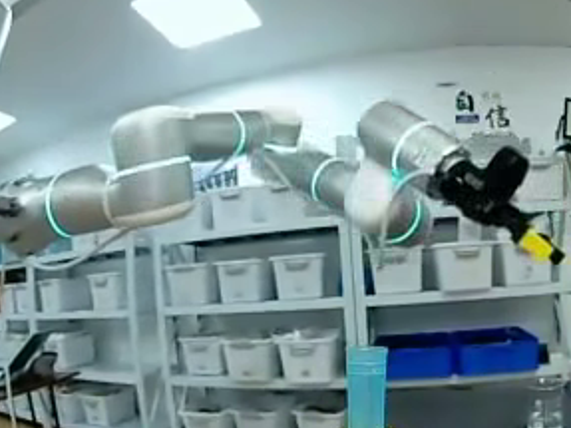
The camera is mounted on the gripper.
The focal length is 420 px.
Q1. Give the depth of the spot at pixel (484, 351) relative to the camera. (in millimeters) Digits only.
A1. 1732

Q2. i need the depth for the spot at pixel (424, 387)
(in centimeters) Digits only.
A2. 202.1

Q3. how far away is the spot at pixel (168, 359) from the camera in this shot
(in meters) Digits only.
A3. 2.386

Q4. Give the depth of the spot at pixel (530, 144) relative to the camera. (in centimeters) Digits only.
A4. 236.4

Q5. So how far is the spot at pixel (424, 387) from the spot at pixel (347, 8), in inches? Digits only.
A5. 88.7

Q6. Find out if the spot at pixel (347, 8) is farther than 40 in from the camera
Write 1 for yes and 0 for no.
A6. 1

